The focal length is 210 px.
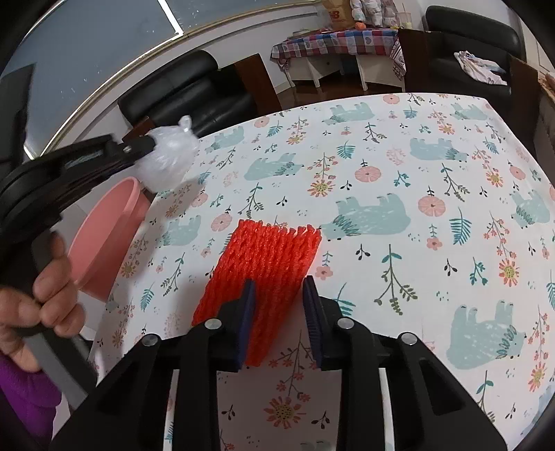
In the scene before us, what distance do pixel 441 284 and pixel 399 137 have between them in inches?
6.13

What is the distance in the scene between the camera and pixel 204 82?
1.226 m

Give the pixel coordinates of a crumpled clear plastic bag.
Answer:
(170, 156)

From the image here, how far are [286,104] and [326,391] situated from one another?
75.30 inches

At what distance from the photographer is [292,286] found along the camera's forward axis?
0.421 ft

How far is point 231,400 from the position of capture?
9.7cm

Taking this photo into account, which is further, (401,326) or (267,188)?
(267,188)

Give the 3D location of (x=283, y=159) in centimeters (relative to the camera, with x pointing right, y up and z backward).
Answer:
(0.6, 7.5, -22.2)

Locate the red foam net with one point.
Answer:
[264, 257]

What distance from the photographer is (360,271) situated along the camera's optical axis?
4.87 inches

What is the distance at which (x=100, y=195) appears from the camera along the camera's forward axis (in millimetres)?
1368

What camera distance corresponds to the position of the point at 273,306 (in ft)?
0.401

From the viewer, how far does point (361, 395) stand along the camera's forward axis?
42 mm

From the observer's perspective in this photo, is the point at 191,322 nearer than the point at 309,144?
Yes

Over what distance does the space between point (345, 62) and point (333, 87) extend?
452mm

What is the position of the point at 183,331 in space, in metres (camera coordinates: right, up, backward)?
(-0.073, -0.079, -0.139)

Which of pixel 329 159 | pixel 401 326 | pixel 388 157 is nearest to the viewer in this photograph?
pixel 401 326

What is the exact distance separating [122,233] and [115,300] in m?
0.085

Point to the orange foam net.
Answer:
[260,274]

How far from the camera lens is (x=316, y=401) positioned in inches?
3.32
